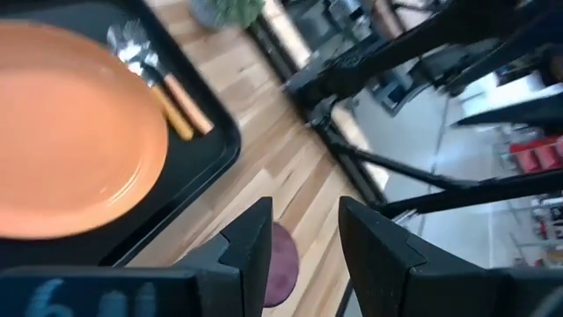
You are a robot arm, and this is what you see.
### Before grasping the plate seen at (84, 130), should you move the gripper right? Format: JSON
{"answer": false}

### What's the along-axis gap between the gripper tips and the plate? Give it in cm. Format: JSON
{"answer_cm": 25.6}

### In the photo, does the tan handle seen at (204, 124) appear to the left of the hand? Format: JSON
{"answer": true}

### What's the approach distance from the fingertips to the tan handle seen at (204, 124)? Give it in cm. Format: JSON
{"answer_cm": 37.1}

